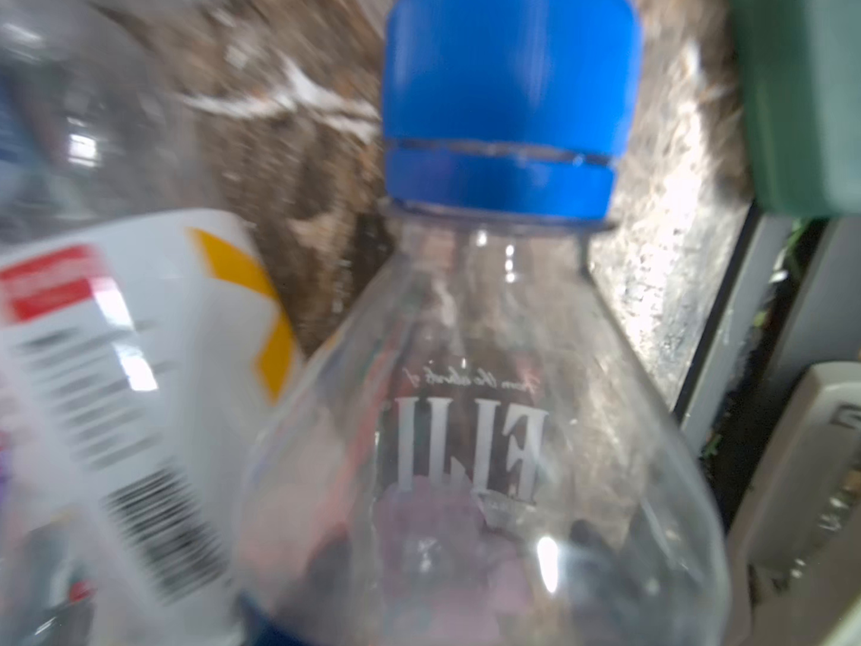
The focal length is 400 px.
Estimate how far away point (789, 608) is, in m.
0.10
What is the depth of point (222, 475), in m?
0.09
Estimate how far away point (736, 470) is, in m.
0.13
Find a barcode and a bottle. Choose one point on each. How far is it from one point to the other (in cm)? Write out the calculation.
Barcode: pixel (154, 508), depth ≈ 8.6 cm
Bottle: pixel (122, 327), depth ≈ 8.3 cm
Gap across the image ≈ 3.7 cm
Depth gap = 8.6 − 8.3 = 0.3 cm
Distance = √(gap across the image² + depth gap²) = √(3.7² + 0.3²) = 3.7 cm
